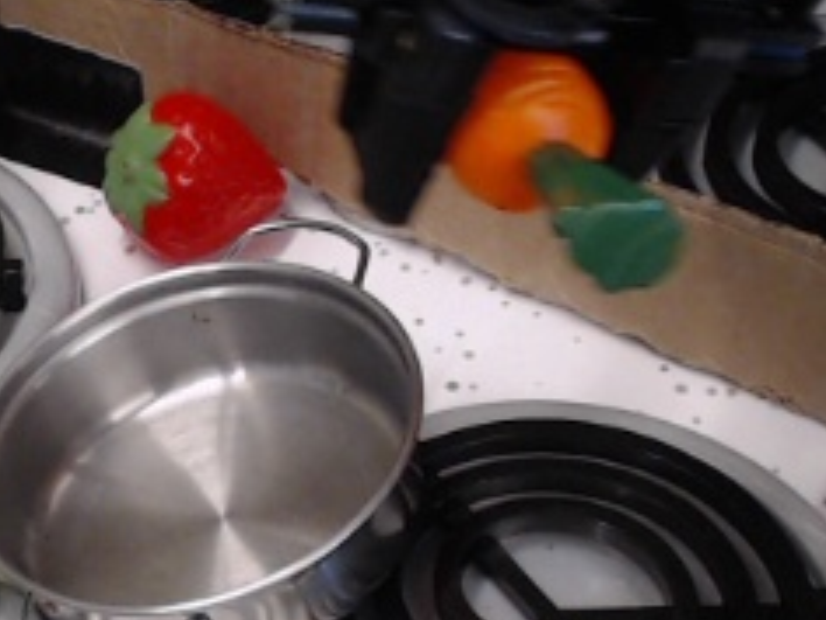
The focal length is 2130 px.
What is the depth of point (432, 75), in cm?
35.3
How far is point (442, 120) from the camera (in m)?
0.362
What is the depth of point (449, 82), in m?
0.355
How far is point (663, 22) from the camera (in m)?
0.365
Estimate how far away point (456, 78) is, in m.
0.354
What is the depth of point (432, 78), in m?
0.353
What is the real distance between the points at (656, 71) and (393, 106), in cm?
4.7
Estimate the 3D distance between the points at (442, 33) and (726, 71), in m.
0.054
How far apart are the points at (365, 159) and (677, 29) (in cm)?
5.7
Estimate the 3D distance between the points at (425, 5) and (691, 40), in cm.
5.1
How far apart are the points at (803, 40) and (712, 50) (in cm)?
2.5
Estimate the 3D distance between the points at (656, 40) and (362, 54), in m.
0.051
